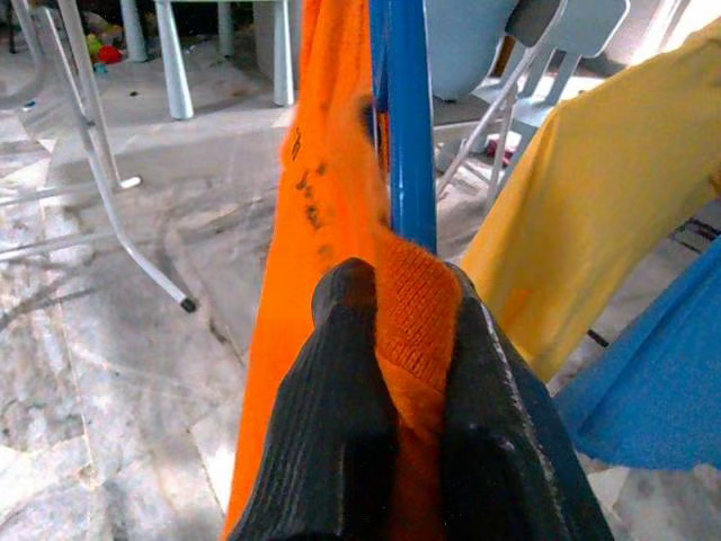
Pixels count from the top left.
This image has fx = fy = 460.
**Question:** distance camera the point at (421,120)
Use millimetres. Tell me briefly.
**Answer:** Close to 94 mm.

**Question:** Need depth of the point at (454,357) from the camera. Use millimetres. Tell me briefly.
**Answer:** It's 63 mm away.

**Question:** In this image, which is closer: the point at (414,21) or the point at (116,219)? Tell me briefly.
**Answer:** The point at (414,21), by the look of it.

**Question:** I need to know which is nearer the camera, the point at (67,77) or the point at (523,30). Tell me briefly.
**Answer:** The point at (67,77), by the look of it.

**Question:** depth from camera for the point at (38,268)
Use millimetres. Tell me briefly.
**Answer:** The point at (38,268) sits about 1124 mm away.

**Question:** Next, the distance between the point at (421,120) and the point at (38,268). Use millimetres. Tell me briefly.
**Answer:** My estimate is 1309 mm.

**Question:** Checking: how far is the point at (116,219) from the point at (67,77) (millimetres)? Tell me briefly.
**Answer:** Approximately 305 mm.

